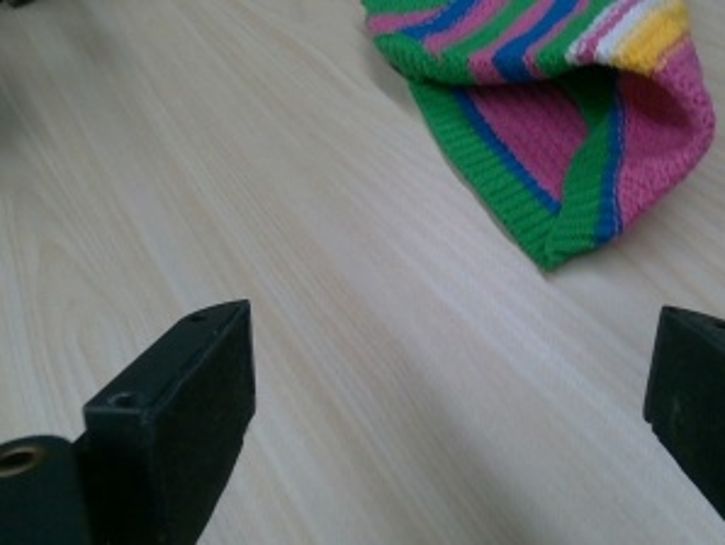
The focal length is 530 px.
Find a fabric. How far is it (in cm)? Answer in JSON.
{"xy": [560, 98], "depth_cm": 23.0}
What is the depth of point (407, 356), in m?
0.18
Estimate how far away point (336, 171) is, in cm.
23.1
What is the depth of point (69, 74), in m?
0.29
